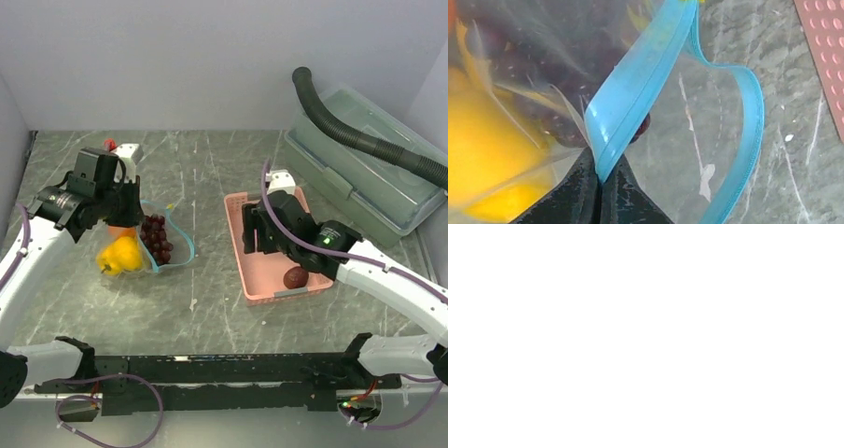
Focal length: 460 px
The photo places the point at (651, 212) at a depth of 9.2 cm.
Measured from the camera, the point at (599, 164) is 12.2 cm away.
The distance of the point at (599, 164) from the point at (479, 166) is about 13.1 cm.
